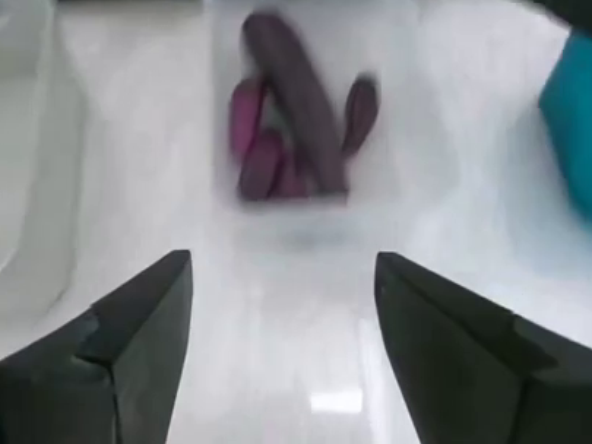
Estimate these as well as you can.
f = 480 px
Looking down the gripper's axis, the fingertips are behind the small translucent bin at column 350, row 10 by 0.294 m.
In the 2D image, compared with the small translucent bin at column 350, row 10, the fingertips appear lower.
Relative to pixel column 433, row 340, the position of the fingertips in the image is higher.
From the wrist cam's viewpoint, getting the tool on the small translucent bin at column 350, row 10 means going up.
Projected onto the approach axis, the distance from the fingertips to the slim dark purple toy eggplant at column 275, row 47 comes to 0.214 m.
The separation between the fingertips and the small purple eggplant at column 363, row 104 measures 0.220 m.
